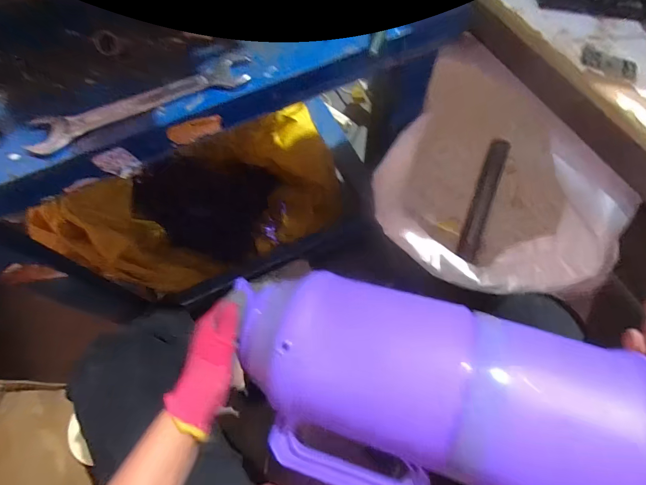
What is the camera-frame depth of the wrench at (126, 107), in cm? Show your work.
Edge pixels: (23, 148), (246, 74)
Physical span across the view ≈ 23.1 cm
Span in the image = √((246 - 23)² + (148 - 74)²) = 235 px
Focal length ≈ 360 px
Distance = focal length · physical span / span in the image = 360 · 23.1 / 235 = 35.4 cm
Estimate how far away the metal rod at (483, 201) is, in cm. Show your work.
Edge pixels: (501, 139), (464, 260)
Physical span across the view ≈ 21.0 cm
Span in the image = √((501 - 464)² + (260 - 139)²) = 127 px
Distance = focal length · physical span / span in the image = 360 · 21.0 / 127 = 59.5 cm
